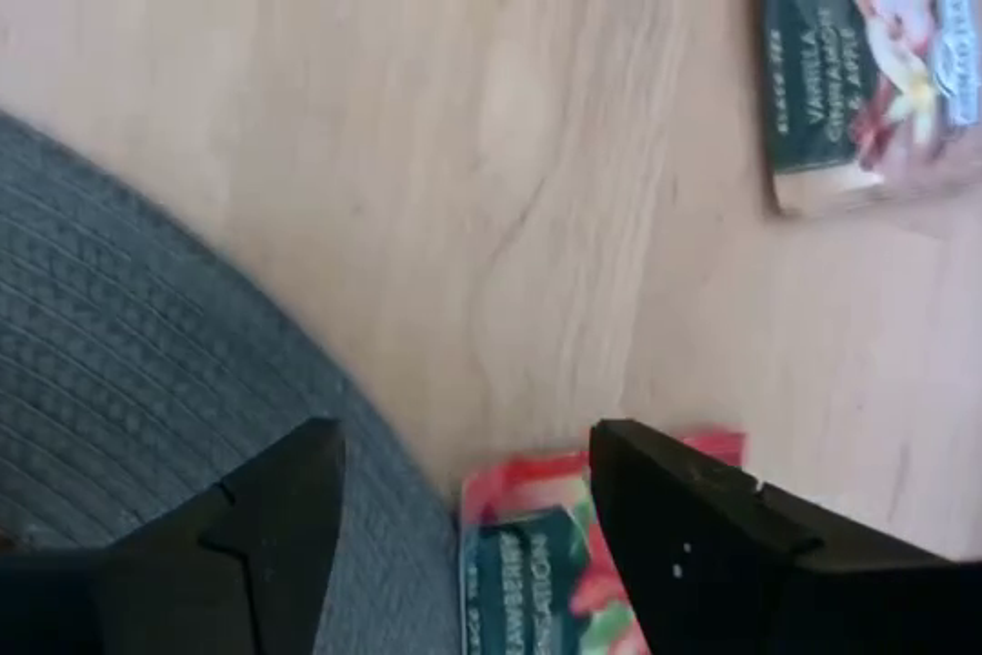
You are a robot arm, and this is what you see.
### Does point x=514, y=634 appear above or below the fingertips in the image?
below

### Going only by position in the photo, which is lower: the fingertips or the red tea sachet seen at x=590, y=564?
the red tea sachet seen at x=590, y=564

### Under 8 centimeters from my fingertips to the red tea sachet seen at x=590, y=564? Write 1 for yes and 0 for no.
1

